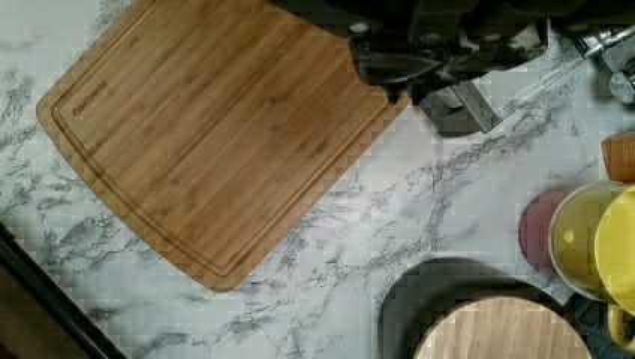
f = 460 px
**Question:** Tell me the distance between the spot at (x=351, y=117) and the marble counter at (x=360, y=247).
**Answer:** Roughly 0.143 m.

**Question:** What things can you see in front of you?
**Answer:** A wooden cutting board, a marble-patterned counter, a yellow cup, a round wooden-topped object and part of a dark gripper.

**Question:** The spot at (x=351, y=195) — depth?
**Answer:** Maybe 0.513 m.

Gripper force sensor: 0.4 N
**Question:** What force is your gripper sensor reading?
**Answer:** My gripper force sensor reads 0.4 N.

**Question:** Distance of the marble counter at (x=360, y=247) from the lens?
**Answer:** Maybe 0.510 m.

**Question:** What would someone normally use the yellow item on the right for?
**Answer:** It is normally used for holding drinks.

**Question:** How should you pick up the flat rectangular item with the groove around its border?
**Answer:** Grip it firmly by an edge and keep it level as you lift it.

